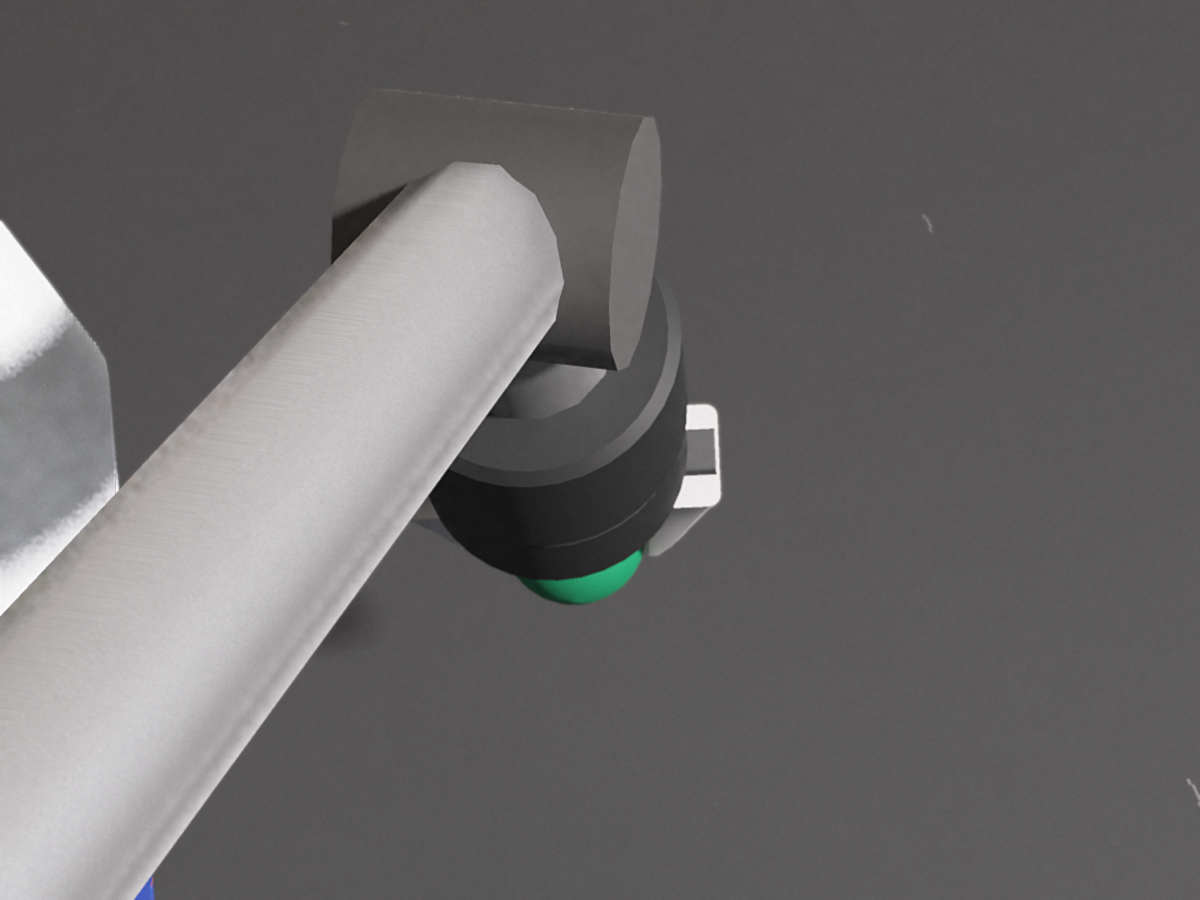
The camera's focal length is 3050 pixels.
[request] I'd like the distance from the camera to the point at [869, 213]. (Unit: centimeters) No need to be exact. Return JSON.
[reply] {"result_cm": 127}
[request] I'd like to know the distance between the point at [495, 557] and the point at [467, 436]. (Unit: centimeters) No need to be exact. Return JSON.
[reply] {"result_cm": 22}
[request] How much is the distance from the point at [228, 77] to the point at [273, 676]? (Unit: centimeters) No need to be exact. Return JSON.
[reply] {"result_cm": 92}
[request] What's the camera's distance to the point at [1096, 631]? (Unit: centimeters) No need to be exact. Return JSON.
[reply] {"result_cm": 102}
[request] Tell me the distance between the camera and the point at [228, 77]. (Unit: centimeters) No need to be exact. Return JSON.
[reply] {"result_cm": 137}
[request] Identify whichever of the point at [700, 477] and the point at [467, 436] lies farther from the camera. Return JSON.
[reply] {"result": "point at [700, 477]"}
[request] How far do you reckon the point at [869, 213] is from the point at [700, 477]? (Unit: centimeters) No need to be exact. Return JSON.
[reply] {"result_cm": 46}
